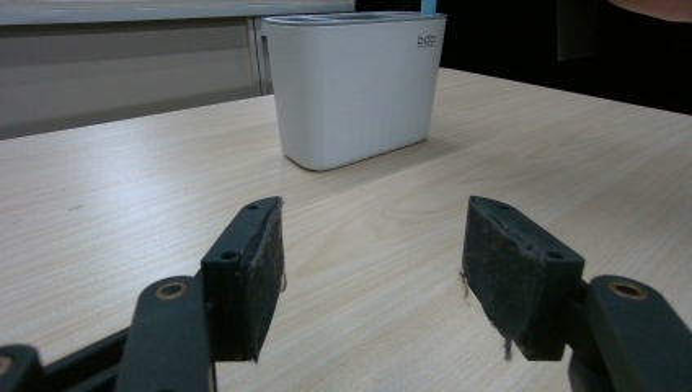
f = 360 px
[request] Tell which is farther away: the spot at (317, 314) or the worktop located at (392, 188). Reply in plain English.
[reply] As for the spot at (317, 314) and the worktop located at (392, 188), the farther away is the worktop located at (392, 188).
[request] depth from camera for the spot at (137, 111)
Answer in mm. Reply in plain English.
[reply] The distance between the lens and the spot at (137, 111) is 1435 millimeters.
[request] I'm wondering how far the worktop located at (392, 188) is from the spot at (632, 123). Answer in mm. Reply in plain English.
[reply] The actual distance between the spot at (632, 123) and the worktop located at (392, 188) is close to 330 millimeters.
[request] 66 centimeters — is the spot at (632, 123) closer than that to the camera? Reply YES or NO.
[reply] YES
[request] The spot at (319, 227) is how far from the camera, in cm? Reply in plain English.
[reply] The estimated depth of the spot at (319, 227) from the camera is 22.7 centimeters.
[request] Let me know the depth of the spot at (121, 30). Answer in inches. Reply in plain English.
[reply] The camera is separated from the spot at (121, 30) by 50.9 inches.
